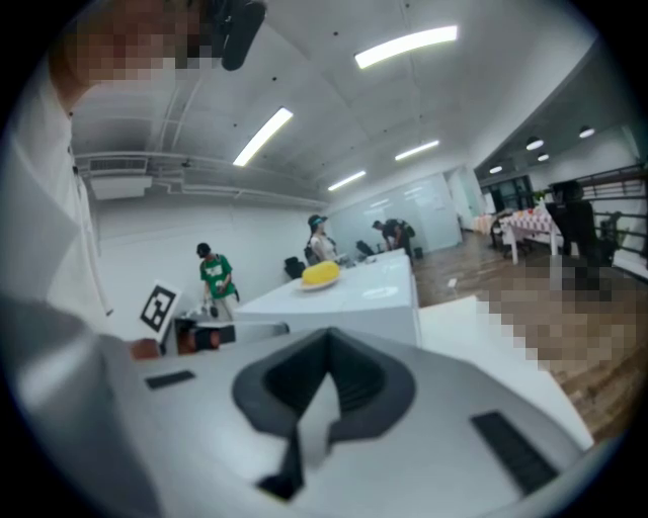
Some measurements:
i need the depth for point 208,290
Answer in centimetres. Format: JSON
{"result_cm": 201.4}

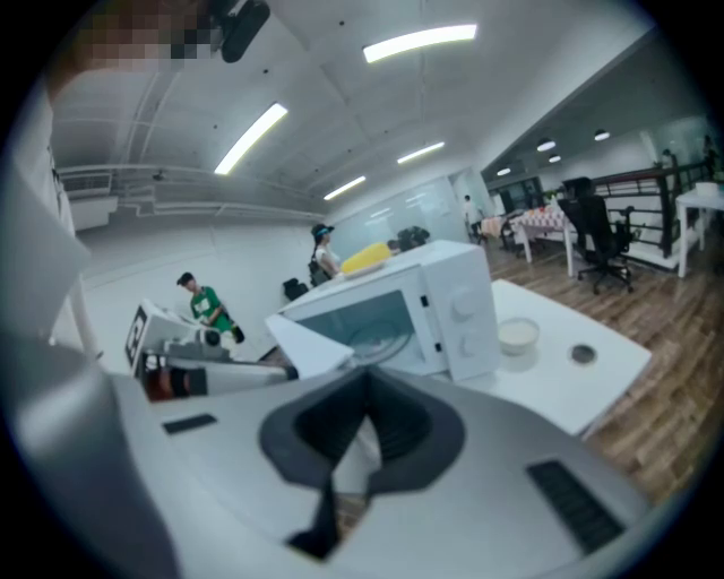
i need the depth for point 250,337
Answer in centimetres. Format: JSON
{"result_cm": 259.9}

